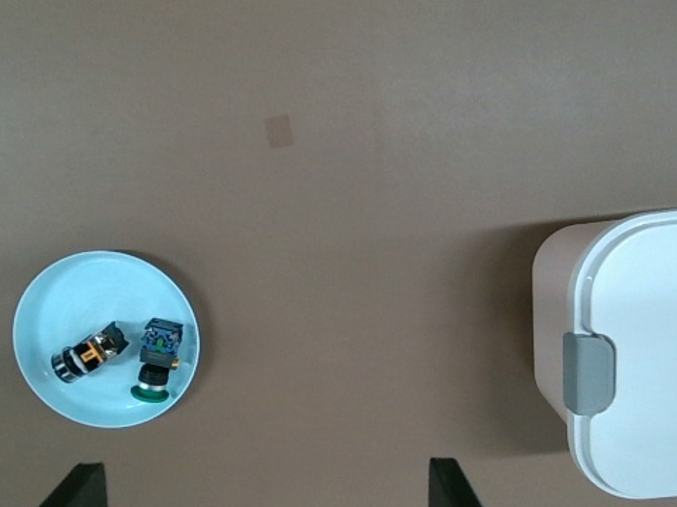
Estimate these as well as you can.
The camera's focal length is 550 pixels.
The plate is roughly 18.5 cm across.
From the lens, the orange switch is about 52.5 cm away.
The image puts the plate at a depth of 54.9 cm.
